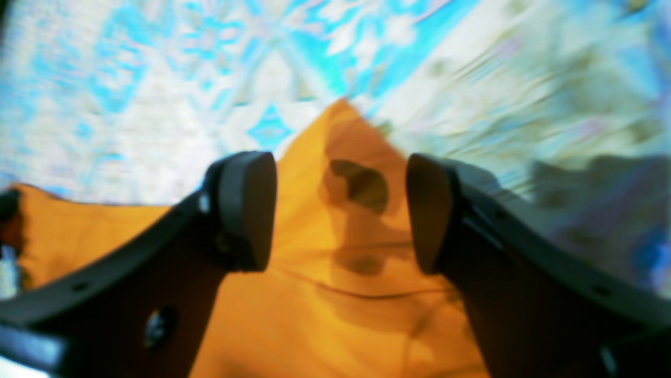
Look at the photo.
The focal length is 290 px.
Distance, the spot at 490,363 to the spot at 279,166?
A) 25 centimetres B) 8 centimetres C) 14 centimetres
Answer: C
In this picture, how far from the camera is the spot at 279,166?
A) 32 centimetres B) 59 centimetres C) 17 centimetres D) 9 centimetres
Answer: C
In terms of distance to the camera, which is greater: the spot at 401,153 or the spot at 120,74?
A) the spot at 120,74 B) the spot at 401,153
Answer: A
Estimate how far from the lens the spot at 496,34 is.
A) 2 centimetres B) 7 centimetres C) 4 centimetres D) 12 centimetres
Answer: D
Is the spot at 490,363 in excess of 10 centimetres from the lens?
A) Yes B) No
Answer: B
